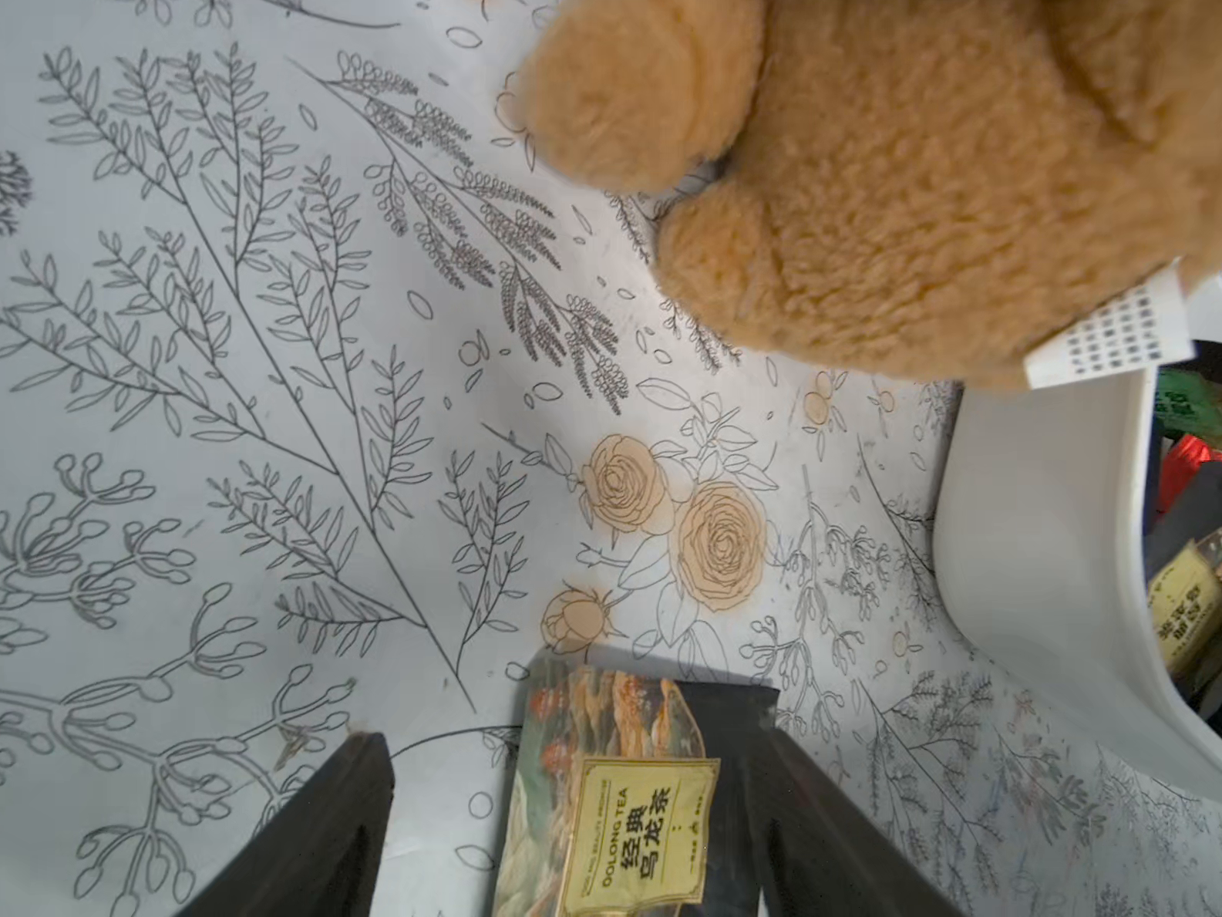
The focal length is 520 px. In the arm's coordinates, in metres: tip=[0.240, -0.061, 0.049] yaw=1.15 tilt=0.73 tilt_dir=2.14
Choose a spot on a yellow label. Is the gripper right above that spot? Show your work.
Yellow label: at (637, 847)
Going straight down, the gripper lands at: (484, 691)
Offset right in the picture ≈ 0.043 m
Offset up in the picture ≈ -0.041 m
Picture right, in the arm's axes = (cos(yaw), sin(yaw)) = (cos(1.15), sin(1.15)) = (0.408, 0.913)
Picture up, in the arm's axes = (-sin(yaw), cos(yaw)) = (-0.913, 0.408)
Move = offset right × picture right + offset up × picture up = 0.043 × (0.408, 0.913) + (-0.041) × (-0.913, 0.408) = (0.055, 0.023) m
Target = tip + move = (0.240, -0.061) + (0.055, 0.023) = (0.295, -0.038) m
Length of the move = √(0.055² + 0.023²) = 0.060 m
Lined up (within 0.02 m)? 0.060 ≥ 0.02, so no
